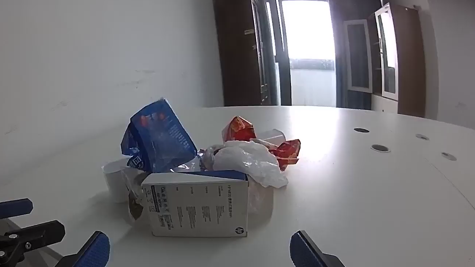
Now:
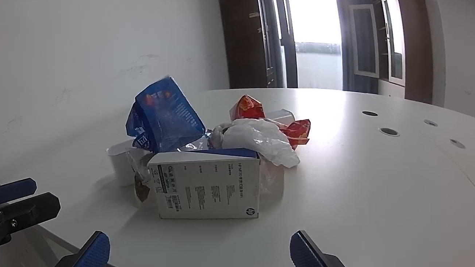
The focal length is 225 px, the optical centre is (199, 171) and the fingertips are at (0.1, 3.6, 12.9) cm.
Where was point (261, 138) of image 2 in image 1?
[250, 160]
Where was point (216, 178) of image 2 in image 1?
[207, 199]
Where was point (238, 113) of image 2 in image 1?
[229, 135]
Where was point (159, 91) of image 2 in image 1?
[154, 112]
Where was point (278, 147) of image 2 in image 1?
[266, 169]
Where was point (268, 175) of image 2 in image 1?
[257, 195]
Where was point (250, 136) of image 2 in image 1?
[240, 159]
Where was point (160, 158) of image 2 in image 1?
[153, 179]
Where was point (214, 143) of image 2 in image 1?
[205, 164]
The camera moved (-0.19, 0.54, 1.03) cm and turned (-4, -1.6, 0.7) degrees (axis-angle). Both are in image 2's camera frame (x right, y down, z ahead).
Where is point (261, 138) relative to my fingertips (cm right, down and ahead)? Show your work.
Same point in image 1: (250, 160)
Lens distortion: small
Without the rotation = (250, 160) rotated by (4, 1.6, -0.7) degrees = (257, 143)
Parallax in y = 143 - 138 = 5 px, too small to triangulate
Estimated depth ~ 23.7 cm
Right of the camera ~ 6.8 cm
Down from the camera ~ -3.7 cm
From the fingertips = (right, down, depth) - fingertips = (6.8, -3.7, 23.7) - (0.1, 3.6, 12.9) = (6.7, -7.3, 10.8) cm
Between the fingers? no
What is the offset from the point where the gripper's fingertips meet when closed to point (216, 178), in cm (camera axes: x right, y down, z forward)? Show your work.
Same point in image 1: (207, 199)
Lens distortion: small
Without the rotation = (207, 199) rotated by (4, 1.6, -0.7) degrees = (213, 183)
Parallax in y = 183 - 178 = 5 px, too small to triangulate
Estimated depth ~ 22.9 cm
Right of the camera = (x - centre x) * depth / focal length = (216 - 199) * 22.9 / 225 = 1.7 cm
Down from the camera = (y - centre y) * depth / focal length = (178 - 171) * 22.9 / 225 = 0.7 cm
From the fingertips = (right, down, depth) - fingertips = (1.7, 0.7, 22.9) - (0.1, 3.6, 12.9) = (1.6, -2.9, 10.0) cm
Between the fingers? no
